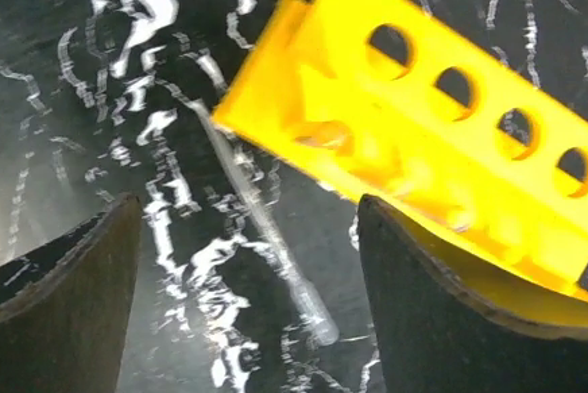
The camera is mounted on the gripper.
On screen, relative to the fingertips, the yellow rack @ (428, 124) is higher.
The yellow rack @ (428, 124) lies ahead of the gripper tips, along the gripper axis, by 5.6 centimeters.
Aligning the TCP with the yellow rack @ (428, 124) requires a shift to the right.
